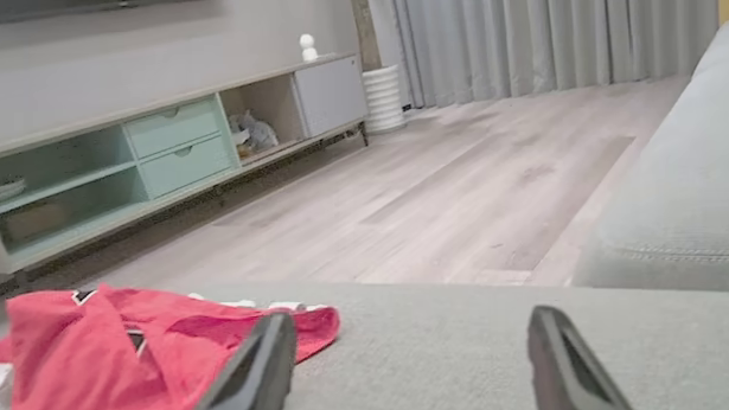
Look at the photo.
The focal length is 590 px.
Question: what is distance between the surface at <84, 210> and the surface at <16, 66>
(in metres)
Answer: Somewhere around 0.54 m.

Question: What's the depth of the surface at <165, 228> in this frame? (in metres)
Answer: The depth is 2.51 m.

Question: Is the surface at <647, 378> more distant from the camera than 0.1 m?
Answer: yes

